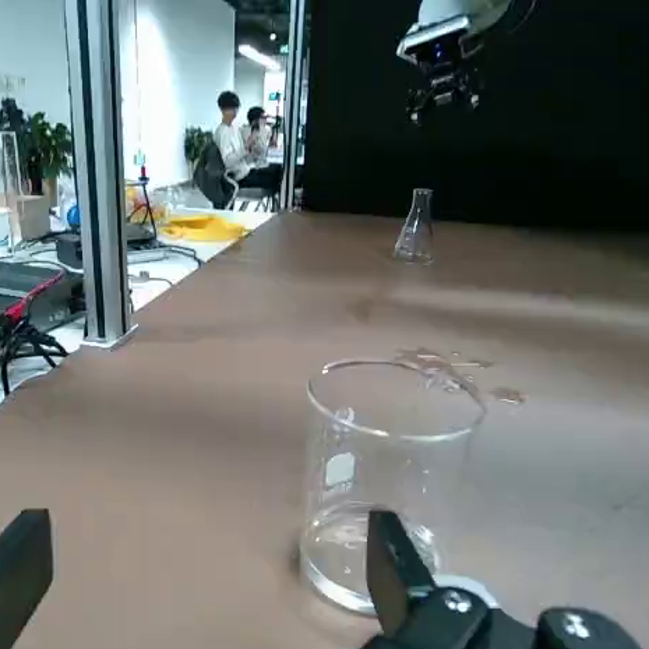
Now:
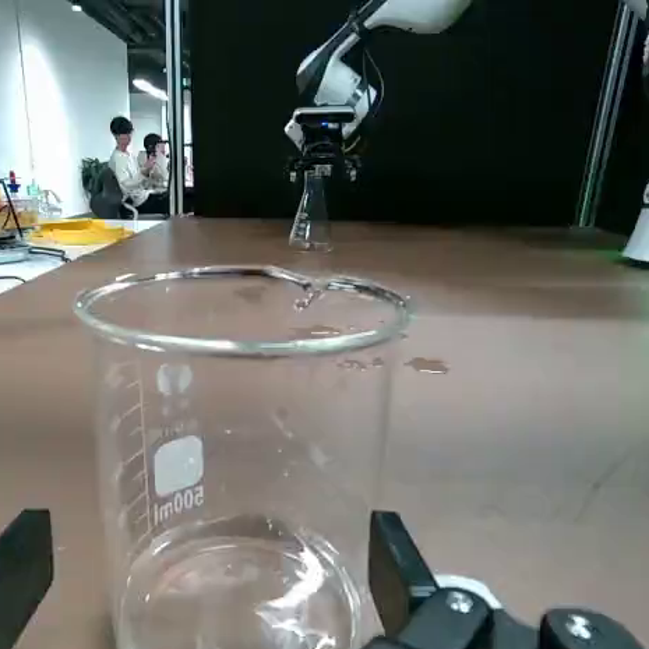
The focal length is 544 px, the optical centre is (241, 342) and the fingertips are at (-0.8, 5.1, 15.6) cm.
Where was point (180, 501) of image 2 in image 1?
[338, 489]
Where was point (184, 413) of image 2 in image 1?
[346, 440]
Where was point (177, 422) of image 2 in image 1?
[342, 444]
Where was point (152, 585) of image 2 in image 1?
[320, 534]
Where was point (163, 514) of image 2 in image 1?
[328, 495]
